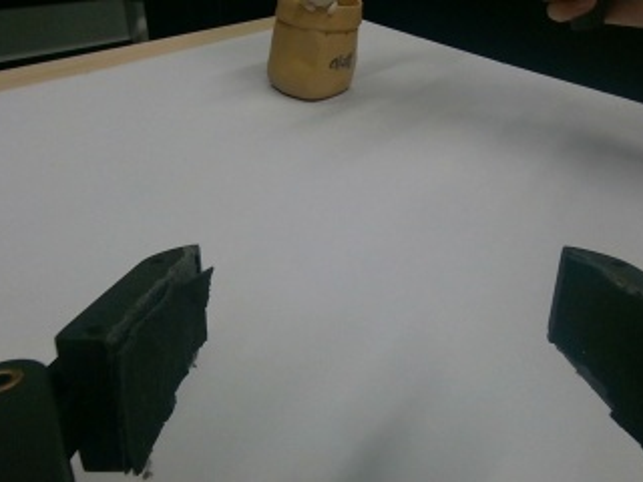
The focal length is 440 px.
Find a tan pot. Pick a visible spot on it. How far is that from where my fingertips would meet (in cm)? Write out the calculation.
Where the fingertips would meet: pixel (376, 270), depth ≈ 11.4 cm
Tan pot: pixel (314, 37), depth ≈ 35.7 cm
Ahead = object depth − fingertip depth = 35.7 − 11.4 = 24.3 cm
Right of the fingertips ≈ -3.0 cm
Down from the fingertips ≈ -17.5 cm
Distance = √(ahead² + right² + down²) = √(24.3² + (-3.0)² + (-17.5)²) = 30.1 cm
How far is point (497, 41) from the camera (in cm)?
69.3
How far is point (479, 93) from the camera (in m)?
0.460
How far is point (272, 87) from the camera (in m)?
0.403
